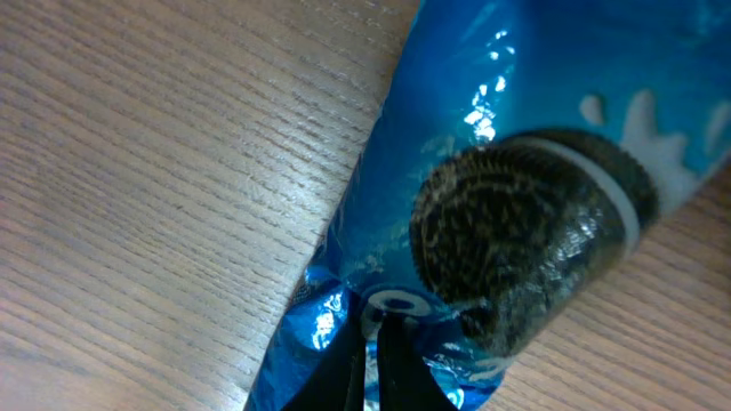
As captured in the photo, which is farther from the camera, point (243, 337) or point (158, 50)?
point (243, 337)

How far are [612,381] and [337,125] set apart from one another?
104 mm

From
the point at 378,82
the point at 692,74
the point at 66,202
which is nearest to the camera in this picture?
the point at 692,74

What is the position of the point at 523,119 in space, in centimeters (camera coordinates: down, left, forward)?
(-1.6, -2.8, 6.7)

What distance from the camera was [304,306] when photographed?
9.2 centimetres

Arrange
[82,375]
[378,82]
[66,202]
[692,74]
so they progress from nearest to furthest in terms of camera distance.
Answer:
[692,74], [378,82], [66,202], [82,375]

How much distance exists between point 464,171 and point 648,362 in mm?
81

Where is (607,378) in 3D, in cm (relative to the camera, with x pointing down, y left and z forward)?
(4.9, -6.7, 10.4)

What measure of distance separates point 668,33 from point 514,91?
1.01 inches

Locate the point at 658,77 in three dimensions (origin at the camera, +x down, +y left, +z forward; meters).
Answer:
(-0.022, -0.050, 0.063)

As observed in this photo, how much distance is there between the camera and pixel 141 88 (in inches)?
3.69

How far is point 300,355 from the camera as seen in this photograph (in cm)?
9.3

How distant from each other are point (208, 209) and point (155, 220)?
0.02m

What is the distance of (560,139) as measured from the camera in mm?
66

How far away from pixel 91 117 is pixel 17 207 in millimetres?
46

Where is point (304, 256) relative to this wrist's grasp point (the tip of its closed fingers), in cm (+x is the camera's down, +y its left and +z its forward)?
(-2.0, 1.7, 0.9)

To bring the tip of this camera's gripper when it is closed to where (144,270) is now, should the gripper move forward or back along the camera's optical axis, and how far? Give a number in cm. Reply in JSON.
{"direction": "forward", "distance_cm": 2.1}

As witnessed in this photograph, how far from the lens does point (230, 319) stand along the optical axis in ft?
0.39

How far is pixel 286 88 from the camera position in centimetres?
8.8

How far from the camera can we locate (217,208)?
103mm

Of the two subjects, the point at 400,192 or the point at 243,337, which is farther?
the point at 243,337

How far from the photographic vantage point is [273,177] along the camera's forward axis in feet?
0.32

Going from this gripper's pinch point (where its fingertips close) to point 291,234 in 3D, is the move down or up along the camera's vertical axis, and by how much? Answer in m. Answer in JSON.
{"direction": "up", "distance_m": 0.026}

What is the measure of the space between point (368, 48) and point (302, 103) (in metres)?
0.02

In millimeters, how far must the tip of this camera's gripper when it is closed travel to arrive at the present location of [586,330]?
60

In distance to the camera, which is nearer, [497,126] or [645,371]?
[497,126]

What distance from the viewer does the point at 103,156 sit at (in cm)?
10.3
